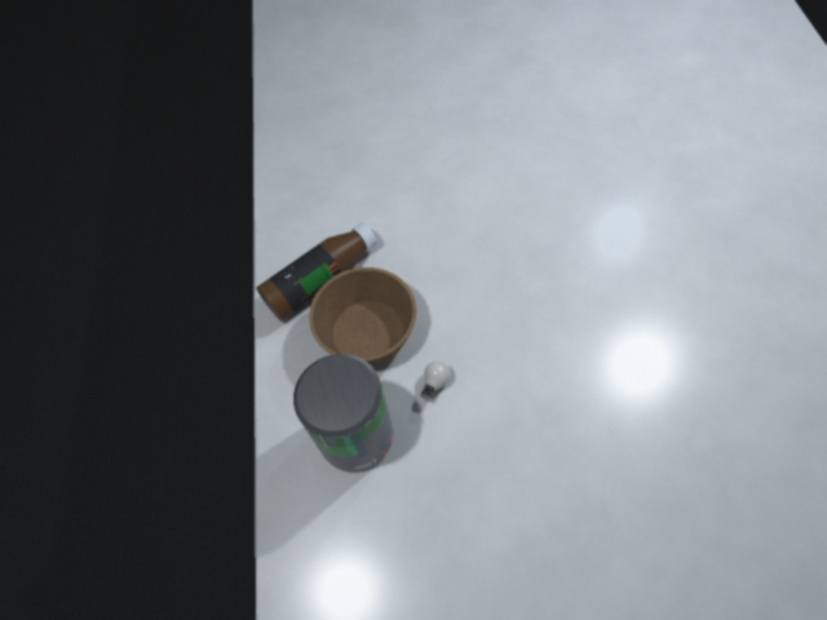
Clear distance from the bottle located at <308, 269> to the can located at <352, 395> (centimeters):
10.8 cm
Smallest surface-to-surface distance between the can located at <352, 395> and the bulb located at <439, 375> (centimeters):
3.5 cm
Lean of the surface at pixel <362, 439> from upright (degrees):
0 degrees
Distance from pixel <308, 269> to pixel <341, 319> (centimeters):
6.4 cm
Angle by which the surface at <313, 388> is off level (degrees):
0 degrees
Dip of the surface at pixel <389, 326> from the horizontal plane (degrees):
0 degrees
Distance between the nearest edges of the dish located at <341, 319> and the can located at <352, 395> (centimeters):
2.1 cm
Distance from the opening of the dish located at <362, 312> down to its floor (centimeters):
4.1 cm
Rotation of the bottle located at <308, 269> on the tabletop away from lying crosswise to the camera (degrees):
40 degrees
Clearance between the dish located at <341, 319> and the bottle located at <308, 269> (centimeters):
1.5 cm
